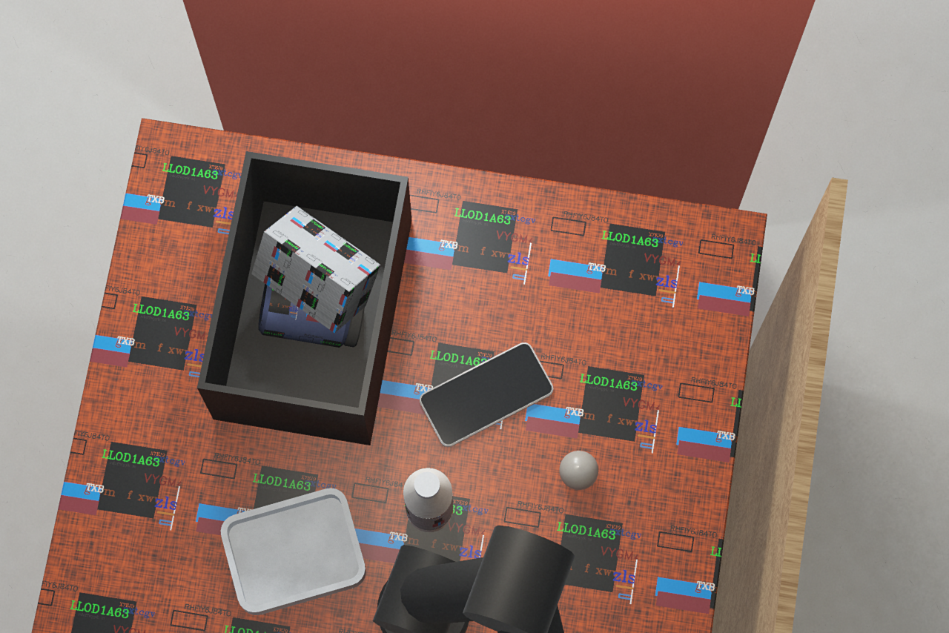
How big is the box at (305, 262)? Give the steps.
Physical size ≈ 15.3 cm
Endpoints: (263, 233), (366, 304)
Apparent size = √((366 - 263)² + (304 - 233)²) = 125 px
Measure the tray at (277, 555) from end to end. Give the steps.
Physical size ≈ 15.9 cm
Endpoints: (230, 569), (356, 533)
Apparent size = √((356 - 230)² + (569 - 533)²) = 131 px
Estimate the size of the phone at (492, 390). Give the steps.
Physical size ≈ 15.7 cm
Endpoints: (430, 423), (541, 366)
Apparent size = √((541 - 430)² + (423 - 366)²) = 125 px
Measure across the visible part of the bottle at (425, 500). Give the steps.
Physical size ≈ 5.7 cm
Endpoints: (404, 500), (452, 500)
Apparent size = 452 - 404 = 48 px
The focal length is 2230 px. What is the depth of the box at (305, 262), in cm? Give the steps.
Depth = focal length × physical size / apparent size = 2230 × 15.3 / 125 = 273.0 cm
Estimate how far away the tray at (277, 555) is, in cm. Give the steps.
Depth = focal length × physical size / apparent size = 2230 × 15.9 / 131 = 270.7 cm
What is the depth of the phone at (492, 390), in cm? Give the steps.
Depth = focal length × physical size / apparent size = 2230 × 15.7 / 125 = 280.1 cm
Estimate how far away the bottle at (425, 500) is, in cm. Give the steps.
Depth = focal length × physical size / apparent size = 2230 × 5.7 / 48 = 264.8 cm
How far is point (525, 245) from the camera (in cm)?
285.1
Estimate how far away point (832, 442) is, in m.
3.589
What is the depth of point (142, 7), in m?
3.788
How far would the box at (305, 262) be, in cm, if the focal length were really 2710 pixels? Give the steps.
Depth = focal length × physical size / apparent size = 2710 × 15.3 / 125 = 331.7 cm
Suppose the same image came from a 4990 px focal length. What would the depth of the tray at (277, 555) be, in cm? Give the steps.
Depth = focal length × physical size / apparent size = 4990 × 15.9 / 131 = 605.7 cm
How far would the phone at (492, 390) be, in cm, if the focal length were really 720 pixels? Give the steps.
Depth = focal length × physical size / apparent size = 720 × 15.7 / 125 = 90.4 cm
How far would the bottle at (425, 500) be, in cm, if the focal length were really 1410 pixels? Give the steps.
Depth = focal length × physical size / apparent size = 1410 × 5.7 / 48 = 167.4 cm
